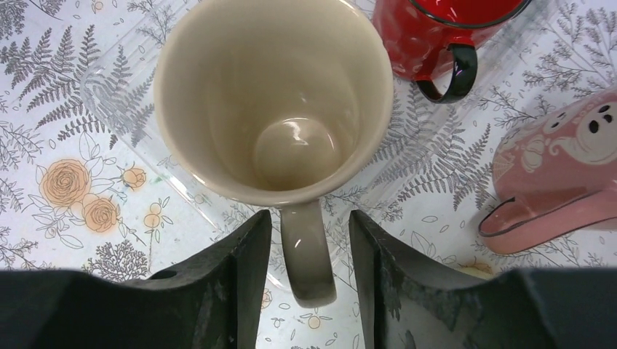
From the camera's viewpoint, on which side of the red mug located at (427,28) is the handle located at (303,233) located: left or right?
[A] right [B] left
B
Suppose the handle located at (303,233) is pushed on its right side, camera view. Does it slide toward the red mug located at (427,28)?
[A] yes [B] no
B
